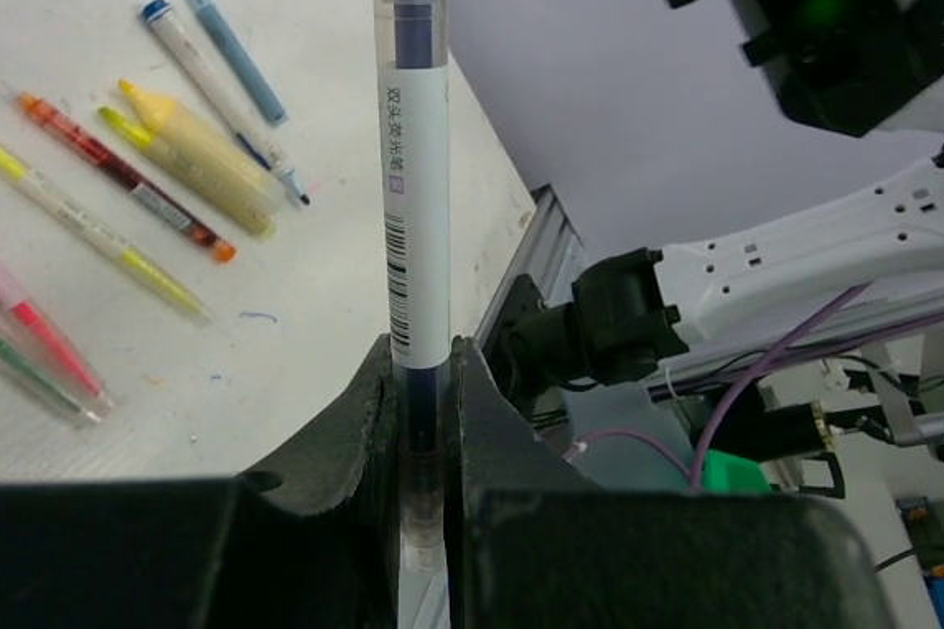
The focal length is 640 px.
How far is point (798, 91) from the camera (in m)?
0.221
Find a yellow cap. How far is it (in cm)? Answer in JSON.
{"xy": [134, 134], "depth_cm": 30.7}
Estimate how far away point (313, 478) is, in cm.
7.3
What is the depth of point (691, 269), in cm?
45.6
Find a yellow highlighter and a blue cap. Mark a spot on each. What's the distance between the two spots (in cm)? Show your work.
Yellow highlighter: at (193, 175), depth ~ 32.7 cm
Blue cap: at (160, 4), depth ~ 34.5 cm
Gap across the image ~ 9.8 cm
Depth gap = 34.5 - 32.7 = 1.8 cm
Distance = sqrt(gap across the image**2 + depth gap**2) = sqrt(9.8**2 + 1.8**2) = 10.0 cm
